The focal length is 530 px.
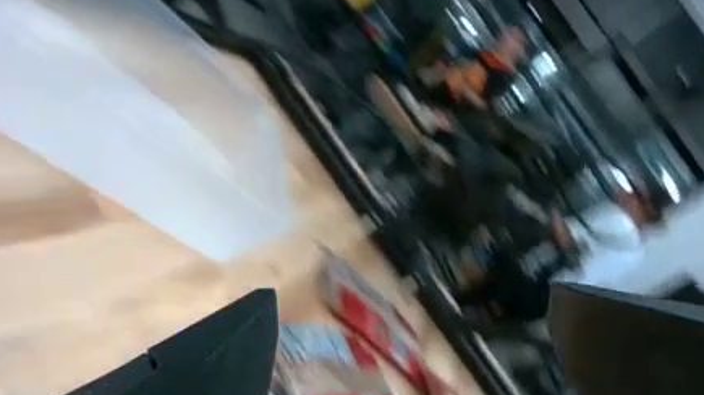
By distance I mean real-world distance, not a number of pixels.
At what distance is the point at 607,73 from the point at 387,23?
5.101 ft

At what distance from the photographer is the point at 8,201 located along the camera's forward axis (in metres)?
0.28

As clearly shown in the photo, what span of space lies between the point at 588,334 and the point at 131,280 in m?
0.30

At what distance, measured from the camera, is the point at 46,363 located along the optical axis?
0.24 metres

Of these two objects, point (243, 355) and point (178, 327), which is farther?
point (178, 327)

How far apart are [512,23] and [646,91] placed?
103.1cm

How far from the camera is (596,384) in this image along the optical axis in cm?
8.4

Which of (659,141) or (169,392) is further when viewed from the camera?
(659,141)

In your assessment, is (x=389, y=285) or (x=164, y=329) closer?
(x=164, y=329)

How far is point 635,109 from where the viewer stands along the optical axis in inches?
140.32

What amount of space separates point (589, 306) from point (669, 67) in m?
4.18

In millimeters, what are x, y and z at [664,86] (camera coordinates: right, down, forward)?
(2141, -759, 3556)

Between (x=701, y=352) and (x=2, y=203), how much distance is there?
0.32 m

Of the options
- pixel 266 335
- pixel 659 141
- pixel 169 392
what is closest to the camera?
pixel 169 392

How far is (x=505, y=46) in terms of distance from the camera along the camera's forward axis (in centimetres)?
364.5

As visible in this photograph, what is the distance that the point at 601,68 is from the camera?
3.60m

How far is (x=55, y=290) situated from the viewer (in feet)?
0.89

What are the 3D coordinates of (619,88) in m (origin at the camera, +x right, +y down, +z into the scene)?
(1.837, -0.750, 3.583)

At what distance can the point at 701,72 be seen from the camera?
3.53 metres

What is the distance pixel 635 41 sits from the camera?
358.5 cm

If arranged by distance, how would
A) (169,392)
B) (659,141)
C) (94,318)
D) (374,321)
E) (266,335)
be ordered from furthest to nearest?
(659,141)
(374,321)
(94,318)
(266,335)
(169,392)

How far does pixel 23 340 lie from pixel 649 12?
4.21 m

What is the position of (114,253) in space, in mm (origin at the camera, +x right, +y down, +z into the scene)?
(-151, 36, 333)
